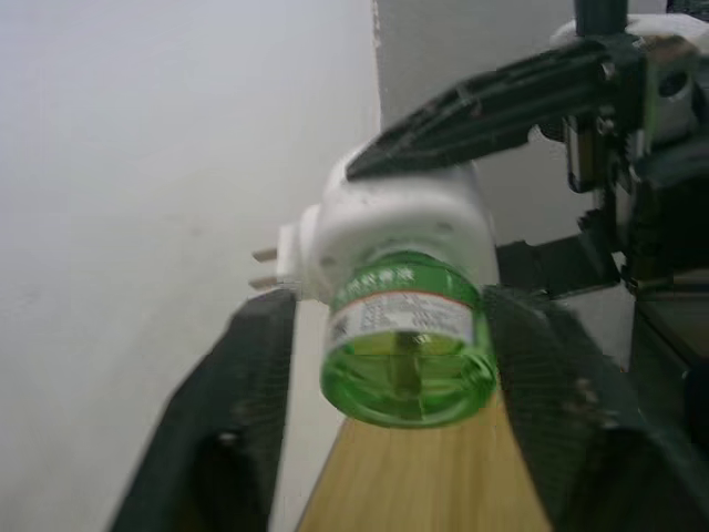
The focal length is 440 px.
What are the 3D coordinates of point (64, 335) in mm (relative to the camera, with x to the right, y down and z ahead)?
(-103, 26, 153)

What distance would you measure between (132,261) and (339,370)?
128 millimetres

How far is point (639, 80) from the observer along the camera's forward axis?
10.7cm

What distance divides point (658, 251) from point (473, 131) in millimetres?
66

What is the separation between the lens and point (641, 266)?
126mm

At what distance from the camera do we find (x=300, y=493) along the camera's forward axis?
35.5 cm

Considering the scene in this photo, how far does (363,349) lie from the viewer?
9.5cm

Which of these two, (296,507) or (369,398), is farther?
(296,507)

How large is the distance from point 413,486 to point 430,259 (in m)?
0.330

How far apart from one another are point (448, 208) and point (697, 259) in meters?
0.077

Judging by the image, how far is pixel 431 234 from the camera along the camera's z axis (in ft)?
0.365

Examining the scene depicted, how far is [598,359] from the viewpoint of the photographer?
6.6 centimetres

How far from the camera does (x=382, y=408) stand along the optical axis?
0.343 feet

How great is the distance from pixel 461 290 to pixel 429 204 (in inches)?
0.93

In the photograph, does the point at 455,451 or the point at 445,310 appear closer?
the point at 445,310

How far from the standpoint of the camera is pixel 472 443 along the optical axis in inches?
16.10

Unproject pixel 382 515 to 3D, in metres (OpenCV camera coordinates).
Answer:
(0.025, 0.204, 0.345)

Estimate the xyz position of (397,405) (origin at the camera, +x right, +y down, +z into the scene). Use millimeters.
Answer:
(11, 34, 104)

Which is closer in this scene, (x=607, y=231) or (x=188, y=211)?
(x=607, y=231)

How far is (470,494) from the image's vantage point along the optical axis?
1.159ft

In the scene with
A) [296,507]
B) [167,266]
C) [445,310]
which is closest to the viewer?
[445,310]

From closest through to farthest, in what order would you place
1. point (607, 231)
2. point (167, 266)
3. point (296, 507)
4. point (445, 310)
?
point (445, 310)
point (607, 231)
point (167, 266)
point (296, 507)

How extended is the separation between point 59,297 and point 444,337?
0.450 ft
